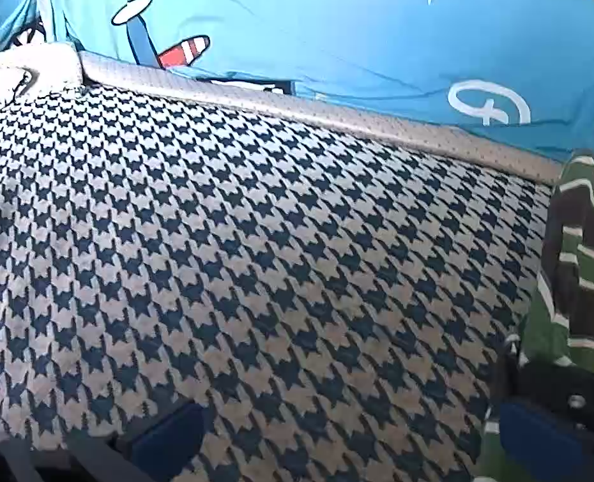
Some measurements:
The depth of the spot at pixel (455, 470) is 19.6 centimetres.
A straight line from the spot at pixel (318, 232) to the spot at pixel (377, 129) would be 15.4 centimetres long.
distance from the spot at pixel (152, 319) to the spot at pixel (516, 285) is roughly 22.7 centimetres
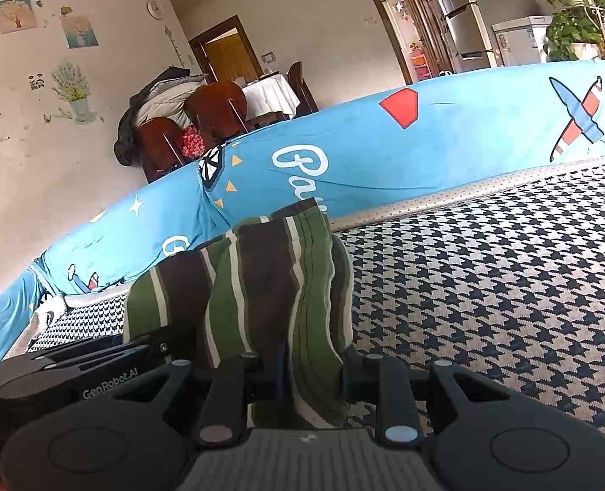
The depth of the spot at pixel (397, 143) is 44.5 centimetres.
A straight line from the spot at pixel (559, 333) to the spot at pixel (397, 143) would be 34.7 centimetres long.
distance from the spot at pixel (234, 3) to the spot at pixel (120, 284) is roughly 440.5 centimetres
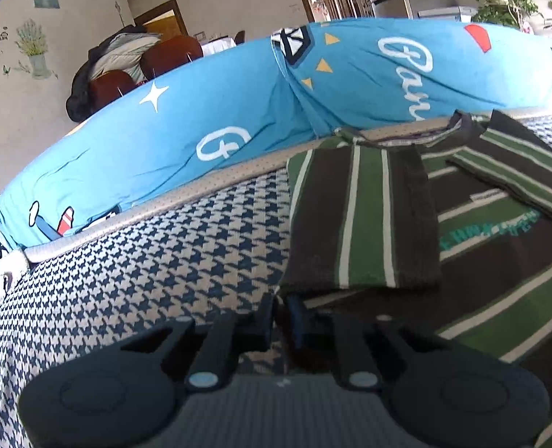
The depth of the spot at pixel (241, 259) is 22.5 centimetres.
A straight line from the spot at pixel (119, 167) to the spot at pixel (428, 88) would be 48.2 centimetres long.
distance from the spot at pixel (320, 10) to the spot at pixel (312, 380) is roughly 487.1 centimetres
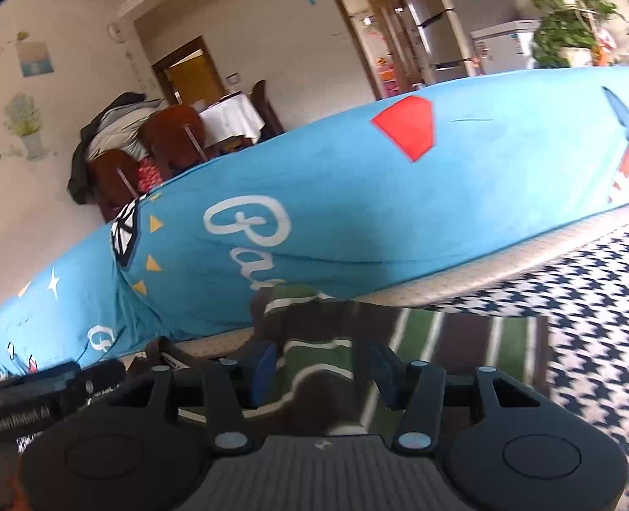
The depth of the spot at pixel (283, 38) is 324.7 centimetres.
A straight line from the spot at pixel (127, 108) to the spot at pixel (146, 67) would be 184.9 centimetres long.
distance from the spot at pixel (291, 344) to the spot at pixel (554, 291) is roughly 22.9 centimetres
